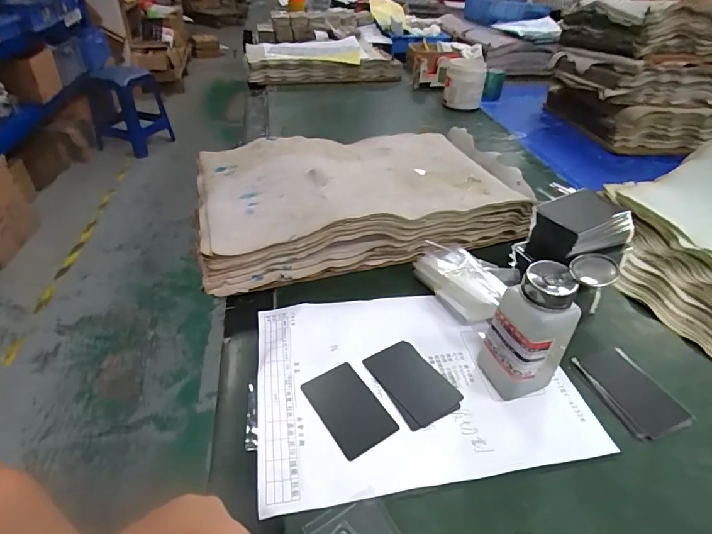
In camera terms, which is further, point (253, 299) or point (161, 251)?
point (161, 251)

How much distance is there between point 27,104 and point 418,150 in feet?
6.53

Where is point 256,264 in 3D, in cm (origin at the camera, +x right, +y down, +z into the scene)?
(-11.1, -0.3, 46.8)

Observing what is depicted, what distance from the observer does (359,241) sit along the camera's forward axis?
504 mm

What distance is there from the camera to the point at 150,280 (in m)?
1.64

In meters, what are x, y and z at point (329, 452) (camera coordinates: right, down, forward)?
(-0.022, 0.151, 0.346)

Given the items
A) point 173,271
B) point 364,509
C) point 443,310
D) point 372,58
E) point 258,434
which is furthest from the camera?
point 173,271

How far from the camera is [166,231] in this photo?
1.86m

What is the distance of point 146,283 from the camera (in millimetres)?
1606

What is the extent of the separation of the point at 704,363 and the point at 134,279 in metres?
1.69

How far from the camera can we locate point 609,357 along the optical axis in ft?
1.44

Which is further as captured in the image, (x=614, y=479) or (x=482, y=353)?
(x=482, y=353)

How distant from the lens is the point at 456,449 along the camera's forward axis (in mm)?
353

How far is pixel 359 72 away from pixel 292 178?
33.35 inches

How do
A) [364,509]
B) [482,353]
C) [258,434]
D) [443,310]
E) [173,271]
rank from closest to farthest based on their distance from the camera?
[364,509] < [258,434] < [482,353] < [443,310] < [173,271]

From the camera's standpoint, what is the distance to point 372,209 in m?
0.49

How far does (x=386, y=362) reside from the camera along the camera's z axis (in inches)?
16.57

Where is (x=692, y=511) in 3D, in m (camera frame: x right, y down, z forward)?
(0.255, 0.185, 0.323)

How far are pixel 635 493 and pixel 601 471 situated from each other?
25 mm

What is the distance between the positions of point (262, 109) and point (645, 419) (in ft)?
3.10

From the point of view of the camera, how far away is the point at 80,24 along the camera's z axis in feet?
7.01

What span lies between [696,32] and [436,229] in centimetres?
77.5

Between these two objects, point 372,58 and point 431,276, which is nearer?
point 431,276
